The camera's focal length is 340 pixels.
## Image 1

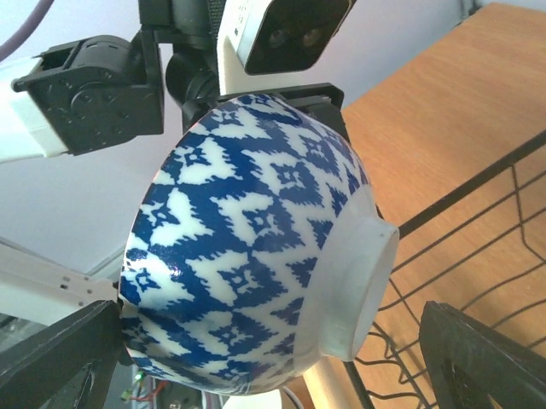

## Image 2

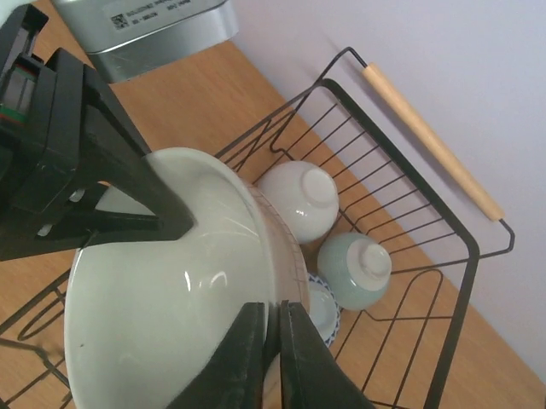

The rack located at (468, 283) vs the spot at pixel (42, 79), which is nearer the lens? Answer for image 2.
The spot at pixel (42, 79), it seems.
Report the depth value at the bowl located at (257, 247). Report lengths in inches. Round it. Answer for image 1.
I'd estimate 3 in.
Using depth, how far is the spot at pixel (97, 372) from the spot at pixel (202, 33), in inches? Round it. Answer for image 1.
My estimate is 8 in.
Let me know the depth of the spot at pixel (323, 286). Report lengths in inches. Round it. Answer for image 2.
Estimated at 16 in.
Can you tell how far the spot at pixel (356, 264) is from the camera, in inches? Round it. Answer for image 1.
Approximately 4 in.
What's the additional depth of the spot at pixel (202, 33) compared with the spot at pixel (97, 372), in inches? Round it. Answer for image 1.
Roughly 5 in farther from the camera.
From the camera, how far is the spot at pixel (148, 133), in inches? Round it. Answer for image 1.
10 in from the camera.
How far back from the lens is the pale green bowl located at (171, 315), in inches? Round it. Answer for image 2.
The depth is 6 in.
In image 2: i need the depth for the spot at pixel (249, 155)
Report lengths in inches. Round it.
19 in, roughly.
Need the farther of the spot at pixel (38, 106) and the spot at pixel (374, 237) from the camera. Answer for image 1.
The spot at pixel (38, 106) is farther.
